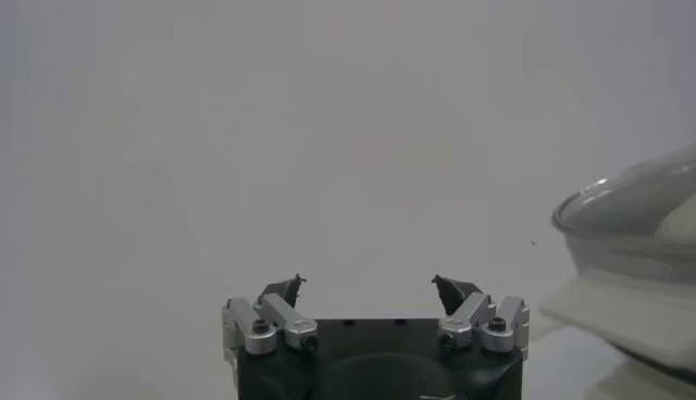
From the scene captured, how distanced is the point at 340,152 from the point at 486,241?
0.792 feet

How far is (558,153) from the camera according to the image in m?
0.509

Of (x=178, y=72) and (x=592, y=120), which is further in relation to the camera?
(x=592, y=120)

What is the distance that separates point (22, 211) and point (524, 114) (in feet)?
2.218

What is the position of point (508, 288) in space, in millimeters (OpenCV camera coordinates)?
(228, 125, 512)

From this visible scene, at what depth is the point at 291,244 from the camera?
48.4 cm

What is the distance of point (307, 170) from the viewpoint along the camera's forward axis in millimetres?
478

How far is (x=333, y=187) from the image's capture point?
483 mm

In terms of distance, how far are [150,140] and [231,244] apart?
167 mm

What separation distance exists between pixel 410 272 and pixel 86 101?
47.5 cm

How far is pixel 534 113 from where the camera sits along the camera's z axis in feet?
1.650

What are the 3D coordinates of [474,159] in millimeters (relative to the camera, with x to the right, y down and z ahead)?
(174, -59, 498)

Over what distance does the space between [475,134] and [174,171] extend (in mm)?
407

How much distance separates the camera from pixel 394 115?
48.3 cm

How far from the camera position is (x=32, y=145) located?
0.441 meters

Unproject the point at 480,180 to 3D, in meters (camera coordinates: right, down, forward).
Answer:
(0.183, -0.029, 0.500)

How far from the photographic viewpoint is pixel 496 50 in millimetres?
493

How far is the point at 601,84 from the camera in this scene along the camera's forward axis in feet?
1.669

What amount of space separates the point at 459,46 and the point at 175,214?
44.2cm

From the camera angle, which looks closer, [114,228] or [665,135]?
[114,228]
